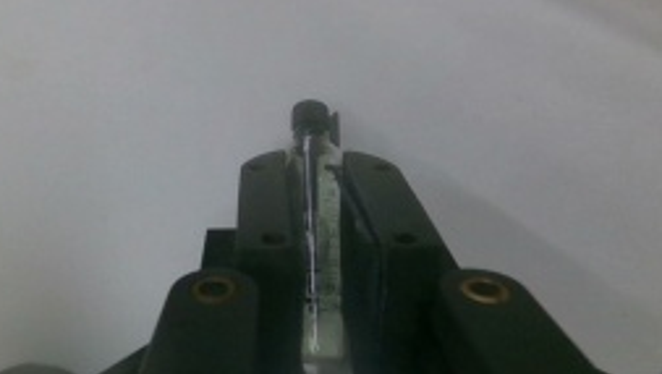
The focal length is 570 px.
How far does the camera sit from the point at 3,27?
16.5 cm

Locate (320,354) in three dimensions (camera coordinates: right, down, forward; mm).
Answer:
(-2, 25, 87)

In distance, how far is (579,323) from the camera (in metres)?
0.11

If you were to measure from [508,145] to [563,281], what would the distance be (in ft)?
0.10

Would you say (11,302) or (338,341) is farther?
(11,302)

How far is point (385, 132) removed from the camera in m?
0.13

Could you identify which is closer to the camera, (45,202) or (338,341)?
(338,341)

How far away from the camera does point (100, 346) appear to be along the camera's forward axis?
116 mm

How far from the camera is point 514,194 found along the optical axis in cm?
12.4

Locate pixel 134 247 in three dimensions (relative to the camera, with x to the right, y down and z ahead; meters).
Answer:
(-0.045, 0.014, 0.127)

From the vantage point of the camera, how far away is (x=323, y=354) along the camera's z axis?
0.09 m

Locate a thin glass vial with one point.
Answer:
[315, 231]

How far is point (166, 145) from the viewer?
0.455 feet

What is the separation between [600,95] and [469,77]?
0.091 feet

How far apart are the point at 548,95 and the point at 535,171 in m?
0.02

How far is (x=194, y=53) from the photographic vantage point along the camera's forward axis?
151mm
